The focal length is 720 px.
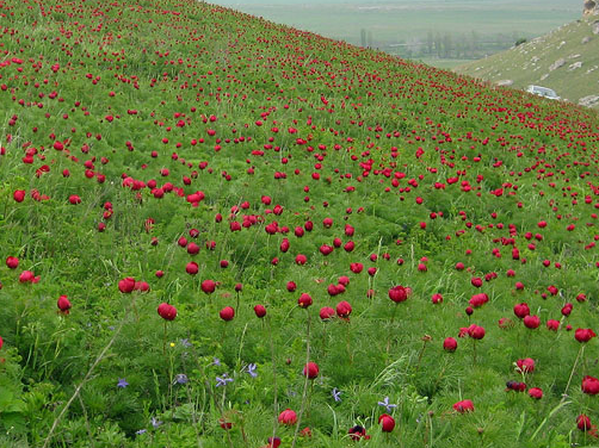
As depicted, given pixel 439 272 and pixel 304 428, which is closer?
pixel 304 428

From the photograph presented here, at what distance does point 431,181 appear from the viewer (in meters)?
11.0

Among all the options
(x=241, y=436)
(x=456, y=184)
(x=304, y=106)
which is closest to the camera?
(x=241, y=436)

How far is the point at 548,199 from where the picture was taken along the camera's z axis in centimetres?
1167

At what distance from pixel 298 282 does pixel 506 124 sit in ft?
39.0

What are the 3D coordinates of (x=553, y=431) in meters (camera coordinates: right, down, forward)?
(1.49, 1.24, 4.69)

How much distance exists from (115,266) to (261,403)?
205cm

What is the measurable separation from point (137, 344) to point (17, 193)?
233 centimetres

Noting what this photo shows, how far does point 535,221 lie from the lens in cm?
1060

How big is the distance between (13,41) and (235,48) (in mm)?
6602

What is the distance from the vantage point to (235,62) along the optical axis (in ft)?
55.4

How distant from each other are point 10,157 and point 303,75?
10934 mm

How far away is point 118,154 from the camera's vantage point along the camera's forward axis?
881 cm

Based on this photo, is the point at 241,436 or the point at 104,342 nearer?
the point at 241,436

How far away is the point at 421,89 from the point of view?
1849 cm

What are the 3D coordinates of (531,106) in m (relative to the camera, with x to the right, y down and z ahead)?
(6.12, -3.21, 20.34)

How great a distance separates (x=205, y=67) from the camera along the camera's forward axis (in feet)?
50.9

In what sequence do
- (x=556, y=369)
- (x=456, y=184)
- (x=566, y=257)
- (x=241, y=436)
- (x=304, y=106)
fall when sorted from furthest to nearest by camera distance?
(x=304, y=106) → (x=456, y=184) → (x=566, y=257) → (x=556, y=369) → (x=241, y=436)

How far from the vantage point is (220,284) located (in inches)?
228

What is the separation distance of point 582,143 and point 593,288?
9.35 metres

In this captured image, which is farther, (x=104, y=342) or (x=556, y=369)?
(x=556, y=369)

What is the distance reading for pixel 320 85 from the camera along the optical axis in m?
16.6

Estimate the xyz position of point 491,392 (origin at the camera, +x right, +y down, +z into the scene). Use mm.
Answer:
(1151, 1032, 4759)
